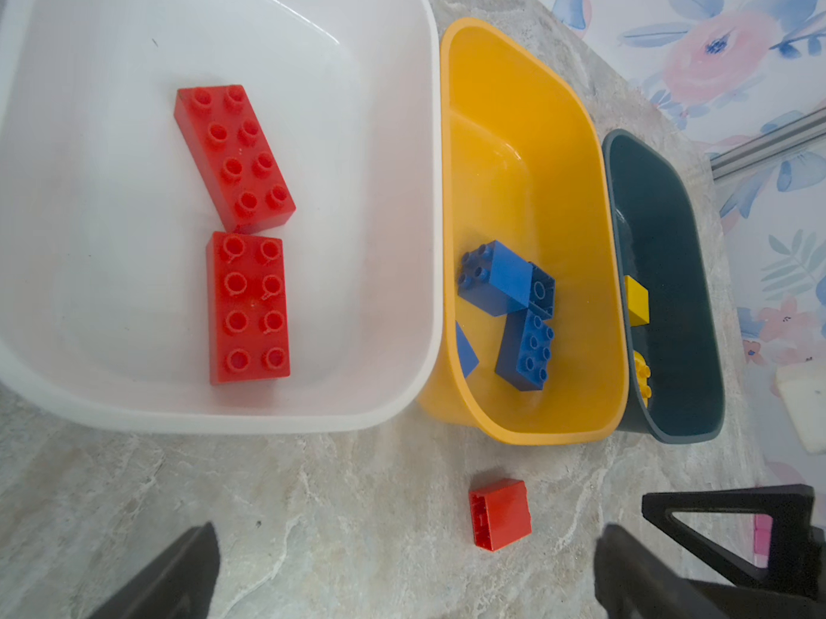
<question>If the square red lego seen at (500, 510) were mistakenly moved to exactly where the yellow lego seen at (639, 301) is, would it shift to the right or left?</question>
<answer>right</answer>
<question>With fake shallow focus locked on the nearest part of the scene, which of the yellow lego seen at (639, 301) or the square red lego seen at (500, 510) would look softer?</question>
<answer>the yellow lego</answer>
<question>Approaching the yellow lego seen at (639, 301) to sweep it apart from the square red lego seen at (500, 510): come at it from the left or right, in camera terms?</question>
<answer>left</answer>
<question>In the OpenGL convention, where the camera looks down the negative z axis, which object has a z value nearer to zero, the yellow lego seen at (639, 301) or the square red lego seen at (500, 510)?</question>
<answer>the square red lego</answer>
